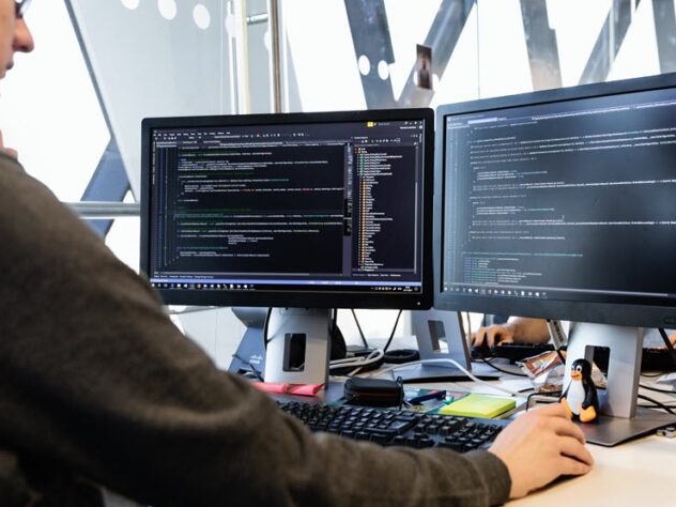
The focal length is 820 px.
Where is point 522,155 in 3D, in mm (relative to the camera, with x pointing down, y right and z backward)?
(-163, 308, -1334)

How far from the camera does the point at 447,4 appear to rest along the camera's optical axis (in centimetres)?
381

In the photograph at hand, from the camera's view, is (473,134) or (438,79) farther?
(438,79)

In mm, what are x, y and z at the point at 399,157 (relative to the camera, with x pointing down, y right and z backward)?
(-172, 111, -1458)

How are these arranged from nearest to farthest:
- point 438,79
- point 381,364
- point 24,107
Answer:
1. point 381,364
2. point 24,107
3. point 438,79

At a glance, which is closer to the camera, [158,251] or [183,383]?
[183,383]

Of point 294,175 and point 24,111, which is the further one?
point 24,111

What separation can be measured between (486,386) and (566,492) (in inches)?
25.3

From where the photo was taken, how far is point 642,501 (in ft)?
3.01

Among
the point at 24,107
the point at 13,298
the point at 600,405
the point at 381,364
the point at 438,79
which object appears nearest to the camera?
the point at 13,298

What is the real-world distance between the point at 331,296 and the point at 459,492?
699mm

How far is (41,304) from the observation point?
1.97 ft

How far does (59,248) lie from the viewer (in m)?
0.61

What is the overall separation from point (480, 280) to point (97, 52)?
154 centimetres

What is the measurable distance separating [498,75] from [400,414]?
3.25 m

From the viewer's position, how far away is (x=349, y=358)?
6.20 feet

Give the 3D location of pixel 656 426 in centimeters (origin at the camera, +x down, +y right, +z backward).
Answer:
(26, 47, -120)

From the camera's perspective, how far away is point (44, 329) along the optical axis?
1.97 feet

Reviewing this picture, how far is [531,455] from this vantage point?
96 centimetres

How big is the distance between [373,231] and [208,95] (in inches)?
55.7

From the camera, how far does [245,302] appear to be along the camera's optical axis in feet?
5.10

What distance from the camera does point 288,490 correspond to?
68cm

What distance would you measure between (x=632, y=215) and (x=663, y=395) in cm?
46
